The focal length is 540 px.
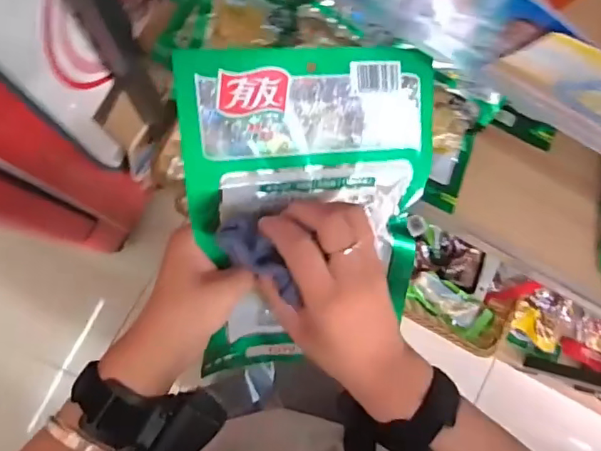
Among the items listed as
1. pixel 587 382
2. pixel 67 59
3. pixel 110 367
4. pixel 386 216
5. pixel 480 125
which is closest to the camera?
pixel 110 367

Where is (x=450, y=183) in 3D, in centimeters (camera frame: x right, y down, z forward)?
(18.6, -5.2, 66.3)

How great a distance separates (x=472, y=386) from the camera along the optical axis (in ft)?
4.702

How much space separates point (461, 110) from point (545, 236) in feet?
0.685

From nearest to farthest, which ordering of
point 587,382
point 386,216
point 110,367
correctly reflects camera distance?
point 110,367 → point 386,216 → point 587,382

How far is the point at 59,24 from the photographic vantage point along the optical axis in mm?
552

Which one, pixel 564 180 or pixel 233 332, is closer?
pixel 233 332

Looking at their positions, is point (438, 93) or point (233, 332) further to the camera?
point (438, 93)

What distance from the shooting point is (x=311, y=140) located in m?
0.379

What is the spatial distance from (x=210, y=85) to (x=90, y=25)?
36.2 centimetres

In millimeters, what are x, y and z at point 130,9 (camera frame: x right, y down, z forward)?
(-219, -278, 696)

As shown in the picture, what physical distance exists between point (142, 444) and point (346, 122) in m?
0.259

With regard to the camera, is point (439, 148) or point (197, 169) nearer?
point (197, 169)

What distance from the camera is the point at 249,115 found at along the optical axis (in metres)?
0.365

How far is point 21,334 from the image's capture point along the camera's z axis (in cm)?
224.5

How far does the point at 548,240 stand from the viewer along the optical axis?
71.0 centimetres

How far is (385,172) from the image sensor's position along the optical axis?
406 millimetres

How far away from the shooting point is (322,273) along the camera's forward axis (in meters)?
0.329

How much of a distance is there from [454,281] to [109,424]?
73.0 cm

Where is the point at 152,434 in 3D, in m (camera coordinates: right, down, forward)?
(-0.099, 0.140, 0.366)

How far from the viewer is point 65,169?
90.8 cm

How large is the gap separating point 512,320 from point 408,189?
63.7cm

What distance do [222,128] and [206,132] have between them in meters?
0.011
